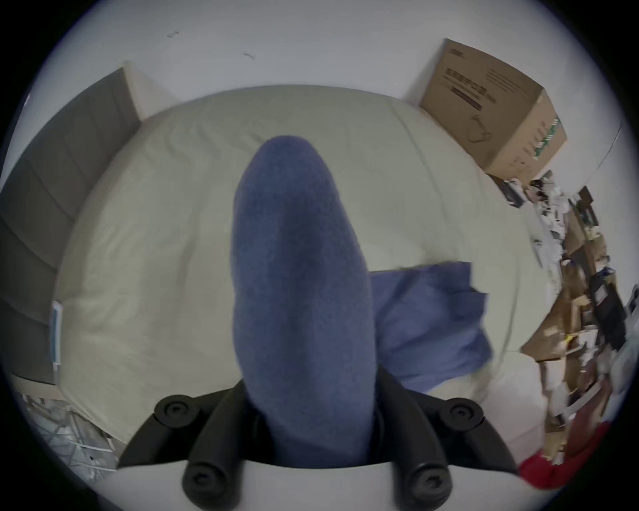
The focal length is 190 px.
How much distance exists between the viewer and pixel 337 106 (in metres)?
0.523

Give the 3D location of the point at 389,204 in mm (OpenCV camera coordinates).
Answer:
(132, -99, 334)

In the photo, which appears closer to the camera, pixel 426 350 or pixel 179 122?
pixel 426 350

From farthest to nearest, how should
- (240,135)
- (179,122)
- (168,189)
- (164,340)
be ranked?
(179,122) → (240,135) → (168,189) → (164,340)

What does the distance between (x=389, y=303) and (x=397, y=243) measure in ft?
0.350

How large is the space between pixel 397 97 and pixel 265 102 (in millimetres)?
737

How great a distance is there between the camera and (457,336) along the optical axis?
223mm

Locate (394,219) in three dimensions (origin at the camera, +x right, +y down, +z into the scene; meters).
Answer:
(0.134, -0.066, 0.319)

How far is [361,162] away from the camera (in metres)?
0.379

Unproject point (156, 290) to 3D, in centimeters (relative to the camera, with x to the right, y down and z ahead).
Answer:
(-24.6, 5.1, 21.3)

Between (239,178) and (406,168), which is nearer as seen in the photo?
(239,178)

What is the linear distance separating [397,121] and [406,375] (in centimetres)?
74.6

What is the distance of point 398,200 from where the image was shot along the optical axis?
0.343m

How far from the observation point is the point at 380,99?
25.77 inches

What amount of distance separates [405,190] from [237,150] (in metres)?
0.378

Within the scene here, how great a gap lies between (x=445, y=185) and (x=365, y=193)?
0.854 feet

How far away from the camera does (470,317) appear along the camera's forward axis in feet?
0.798

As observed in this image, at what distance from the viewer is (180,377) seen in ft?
0.555

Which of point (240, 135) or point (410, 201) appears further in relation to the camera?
point (240, 135)

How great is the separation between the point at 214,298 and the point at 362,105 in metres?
0.777

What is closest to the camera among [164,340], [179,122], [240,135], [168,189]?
[164,340]

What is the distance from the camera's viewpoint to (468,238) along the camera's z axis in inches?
13.21

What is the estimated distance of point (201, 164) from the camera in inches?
13.08
